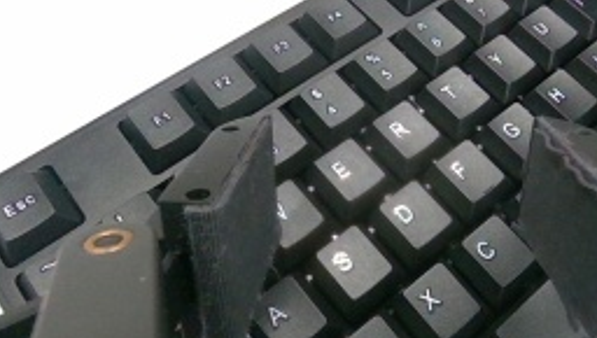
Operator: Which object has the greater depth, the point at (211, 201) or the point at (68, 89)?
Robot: the point at (68, 89)
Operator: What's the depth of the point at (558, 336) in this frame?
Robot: about 0.104 m
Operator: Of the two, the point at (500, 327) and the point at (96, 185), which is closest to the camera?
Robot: the point at (500, 327)
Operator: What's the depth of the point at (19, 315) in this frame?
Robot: about 0.073 m
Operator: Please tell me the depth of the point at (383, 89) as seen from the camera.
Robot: about 0.134 m
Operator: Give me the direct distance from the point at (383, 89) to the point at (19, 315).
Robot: about 0.095 m
